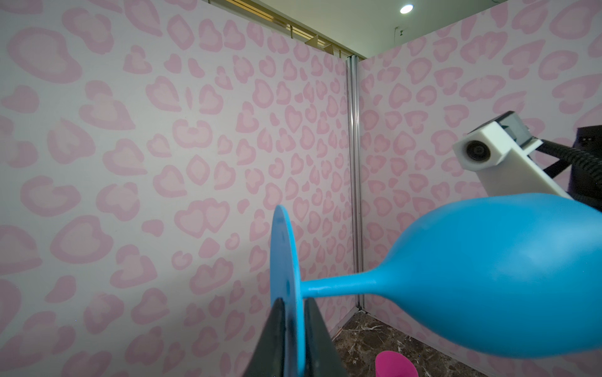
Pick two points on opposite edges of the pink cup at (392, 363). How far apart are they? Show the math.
Physical span ~ 7.9 cm
Edge pixels: (375, 363), (412, 363)
Span in pixels = 412 - 375 = 37 px
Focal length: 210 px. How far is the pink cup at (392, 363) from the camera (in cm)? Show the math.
Depth = focal length * physical span / span in pixels = 210 * 7.9 / 37 = 44.8 cm
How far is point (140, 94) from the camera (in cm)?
38.9
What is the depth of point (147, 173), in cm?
39.9
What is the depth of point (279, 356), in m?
0.06
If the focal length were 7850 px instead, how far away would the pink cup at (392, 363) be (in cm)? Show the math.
Depth = focal length * physical span / span in pixels = 7850 * 7.9 / 37 = 1676.1 cm
